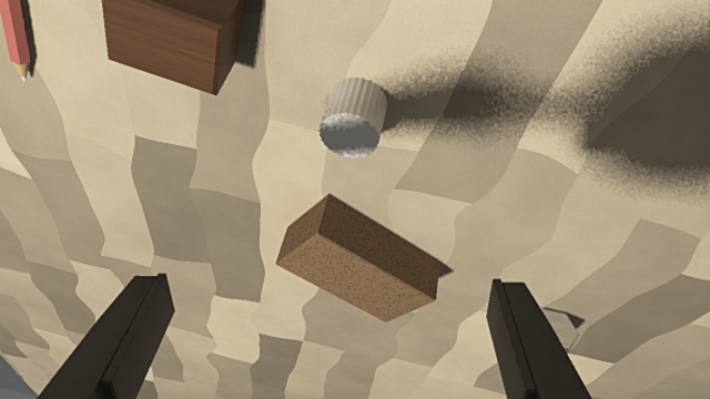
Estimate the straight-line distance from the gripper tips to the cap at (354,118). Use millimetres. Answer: approx 77 mm
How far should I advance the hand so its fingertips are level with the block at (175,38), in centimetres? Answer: 6.9 cm along the approach axis.
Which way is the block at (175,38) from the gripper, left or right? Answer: Pretty sure it's left.
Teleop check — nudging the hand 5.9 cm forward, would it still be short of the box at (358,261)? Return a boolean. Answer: true
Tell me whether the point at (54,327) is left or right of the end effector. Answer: It's left for the point at (54,327).
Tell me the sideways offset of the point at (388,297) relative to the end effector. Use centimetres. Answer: I'd say 2.2 cm right.
